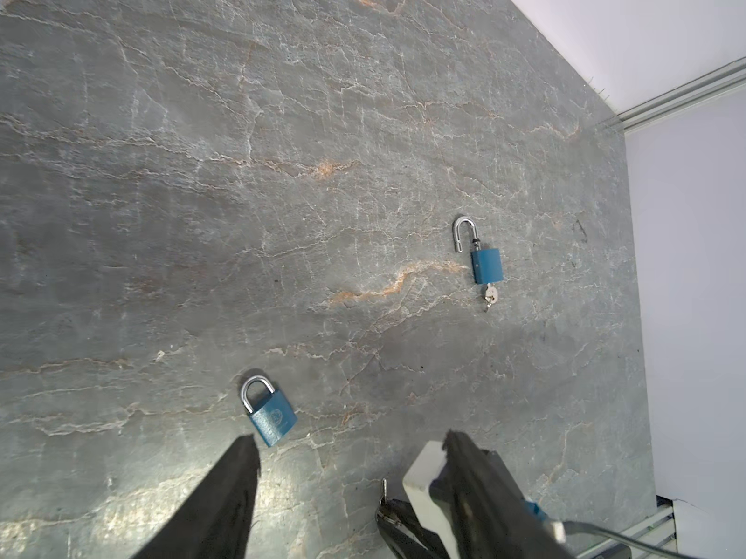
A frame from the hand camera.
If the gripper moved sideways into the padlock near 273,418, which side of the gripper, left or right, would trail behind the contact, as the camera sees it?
right

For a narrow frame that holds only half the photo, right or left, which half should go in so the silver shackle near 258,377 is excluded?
right

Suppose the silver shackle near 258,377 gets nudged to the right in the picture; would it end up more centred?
yes

